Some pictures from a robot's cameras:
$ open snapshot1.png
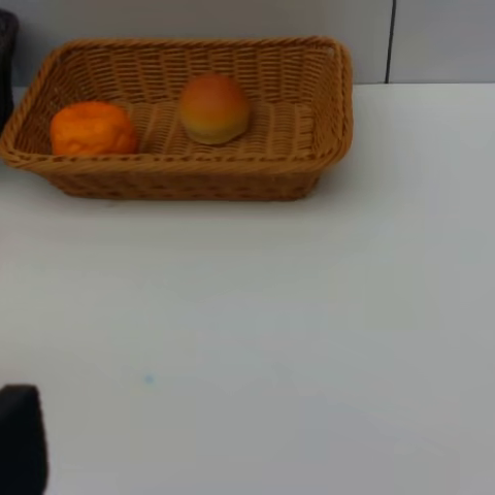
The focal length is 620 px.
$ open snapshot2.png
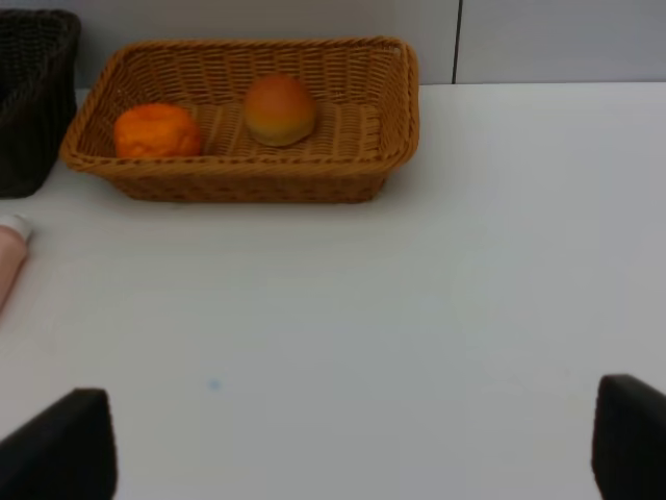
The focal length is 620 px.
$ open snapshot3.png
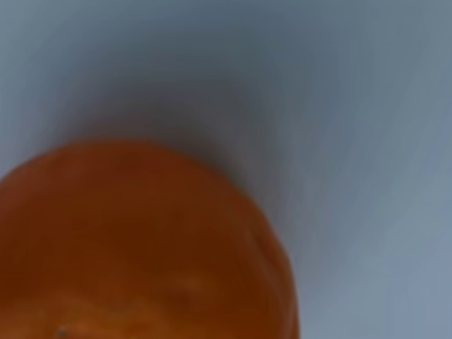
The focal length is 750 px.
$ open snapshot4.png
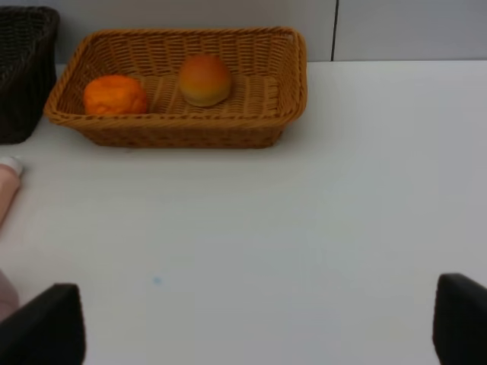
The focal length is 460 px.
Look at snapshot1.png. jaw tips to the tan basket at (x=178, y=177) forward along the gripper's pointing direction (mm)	396
